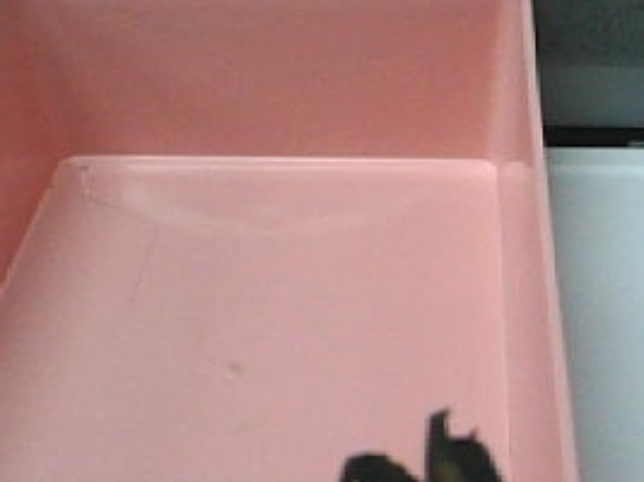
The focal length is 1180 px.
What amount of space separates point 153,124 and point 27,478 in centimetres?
20.5

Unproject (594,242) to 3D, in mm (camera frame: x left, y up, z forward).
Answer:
(-126, -1, 541)

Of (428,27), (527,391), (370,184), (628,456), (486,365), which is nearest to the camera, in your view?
(527,391)

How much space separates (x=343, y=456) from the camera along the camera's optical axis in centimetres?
45.0

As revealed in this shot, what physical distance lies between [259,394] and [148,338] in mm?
58

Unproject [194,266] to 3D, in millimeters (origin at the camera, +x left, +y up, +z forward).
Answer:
(57, -11, 537)

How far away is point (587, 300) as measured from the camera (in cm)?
51.2

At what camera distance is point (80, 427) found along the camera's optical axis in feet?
1.533

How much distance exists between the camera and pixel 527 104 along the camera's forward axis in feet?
1.519

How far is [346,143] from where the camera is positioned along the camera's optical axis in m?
0.588

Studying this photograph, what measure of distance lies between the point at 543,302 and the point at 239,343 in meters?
0.167

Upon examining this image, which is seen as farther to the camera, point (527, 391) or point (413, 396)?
point (413, 396)

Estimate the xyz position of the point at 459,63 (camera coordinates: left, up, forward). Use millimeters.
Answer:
(-65, 84, 554)

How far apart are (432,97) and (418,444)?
187 mm

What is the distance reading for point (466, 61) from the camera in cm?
55.4

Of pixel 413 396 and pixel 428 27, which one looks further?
pixel 428 27

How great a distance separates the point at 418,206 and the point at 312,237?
2.16 inches

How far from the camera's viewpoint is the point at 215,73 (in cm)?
57.0

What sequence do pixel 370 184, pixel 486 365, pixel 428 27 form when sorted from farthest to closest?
pixel 370 184
pixel 428 27
pixel 486 365

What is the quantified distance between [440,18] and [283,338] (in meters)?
0.165

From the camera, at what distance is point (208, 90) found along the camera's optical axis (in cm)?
57.6

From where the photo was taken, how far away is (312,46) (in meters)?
0.555

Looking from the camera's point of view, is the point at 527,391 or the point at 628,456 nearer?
the point at 527,391
